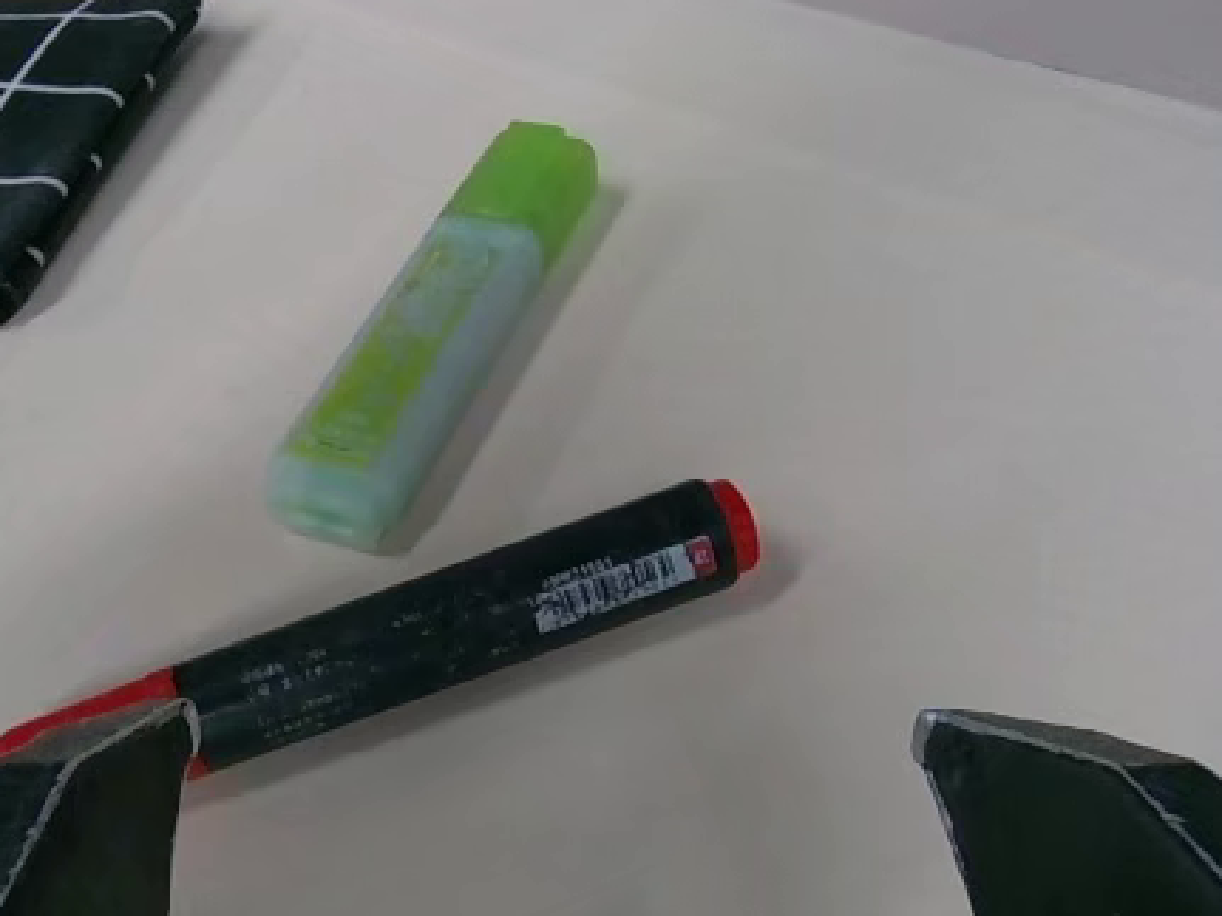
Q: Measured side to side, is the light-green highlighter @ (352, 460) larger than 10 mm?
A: yes
